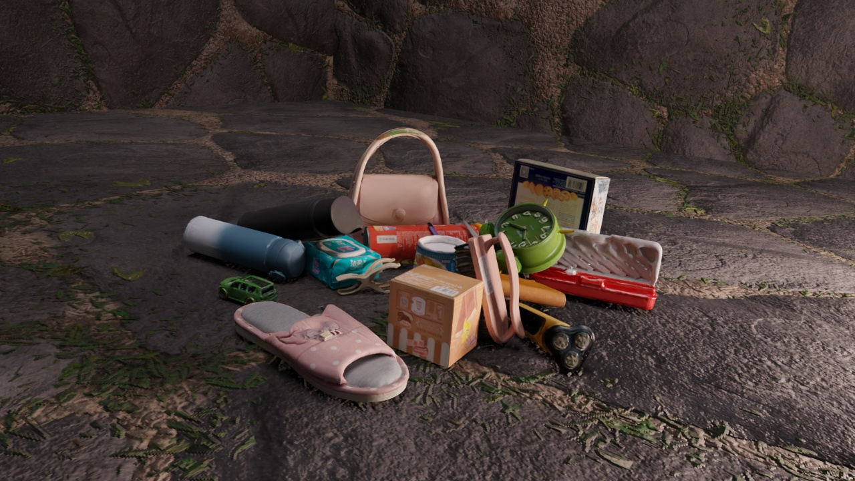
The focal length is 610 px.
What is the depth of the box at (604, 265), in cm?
99.5
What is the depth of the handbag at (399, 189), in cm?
110.6
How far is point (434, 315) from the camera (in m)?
0.741
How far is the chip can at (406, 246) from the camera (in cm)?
108.0
